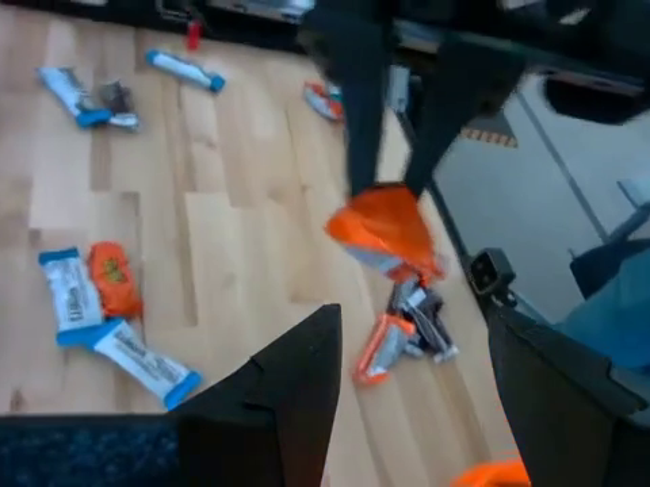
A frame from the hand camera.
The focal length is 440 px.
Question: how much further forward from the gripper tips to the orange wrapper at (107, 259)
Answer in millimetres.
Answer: 257 mm

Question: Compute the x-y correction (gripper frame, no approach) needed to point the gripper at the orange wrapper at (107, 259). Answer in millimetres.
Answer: Left: 247 mm, down: 84 mm

